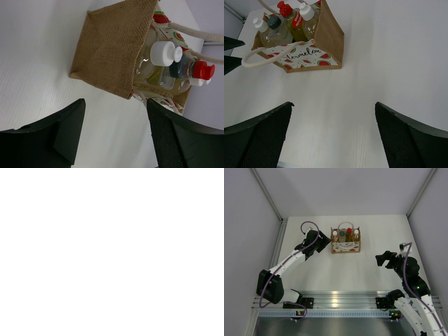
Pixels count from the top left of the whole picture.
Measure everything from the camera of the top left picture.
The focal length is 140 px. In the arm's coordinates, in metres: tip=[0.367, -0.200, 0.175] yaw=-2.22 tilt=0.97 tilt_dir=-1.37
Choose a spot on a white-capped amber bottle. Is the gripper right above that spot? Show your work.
White-capped amber bottle: pixel (164, 53)
Going straight down, the gripper lands at: (59, 82)
Gap right in the picture ≈ 0.059 m
Gap up in the picture ≈ 0.051 m
Picture right, in the arm's axes = (cos(yaw), sin(yaw)) = (cos(-2.22), sin(-2.22)) = (-0.605, -0.797)
Picture up, in the arm's axes = (-sin(yaw), cos(yaw)) = (0.797, -0.605)
Move = gap right × picture right + gap up × picture up = 0.059 × (-0.605, -0.797) + 0.051 × (0.797, -0.605) = (0.005, -0.078) m
Target = tip + move = (0.367, -0.200) + (0.005, -0.078) = (0.372, -0.278) m
Distance to move = √(0.005² + (-0.078)²) = 0.078 m
Lined up (within 0.02 m)? 0.078 ≥ 0.02, so no
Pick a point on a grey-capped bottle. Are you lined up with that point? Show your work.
Grey-capped bottle: pixel (180, 68)
Going straight down, the gripper lands at: (59, 82)
Gap right in the picture ≈ 0.110 m
Gap up in the picture ≈ 0.031 m
Picture right, in the arm's axes = (cos(yaw), sin(yaw)) = (cos(-2.22), sin(-2.22)) = (-0.605, -0.797)
Picture up, in the arm's axes = (-sin(yaw), cos(yaw)) = (0.797, -0.605)
Move = gap right × picture right + gap up × picture up = 0.110 × (-0.605, -0.797) + 0.031 × (0.797, -0.605) = (-0.042, -0.106) m
Target = tip + move = (0.367, -0.200) + (-0.042, -0.106) = (0.325, -0.306) m
Distance to move = √((-0.042)² + (-0.106)²) = 0.114 m
Lined up (within 0.02 m)? 0.114 ≥ 0.02, so no
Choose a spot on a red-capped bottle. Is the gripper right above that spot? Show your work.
Red-capped bottle: pixel (201, 69)
Going straight down, the gripper lands at: (59, 82)
Gap right in the picture ≈ 0.150 m
Gap up in the picture ≈ 0.027 m
Picture right, in the arm's axes = (cos(yaw), sin(yaw)) = (cos(-2.22), sin(-2.22)) = (-0.605, -0.797)
Picture up, in the arm's axes = (-sin(yaw), cos(yaw)) = (0.797, -0.605)
Move = gap right × picture right + gap up × picture up = 0.150 × (-0.605, -0.797) + 0.027 × (0.797, -0.605) = (-0.069, -0.136) m
Target = tip + move = (0.367, -0.200) + (-0.069, -0.136) = (0.298, -0.336) m
Distance to move = √((-0.069)² + (-0.136)²) = 0.153 m
Lined up (within 0.02 m)? 0.153 ≥ 0.02, so no
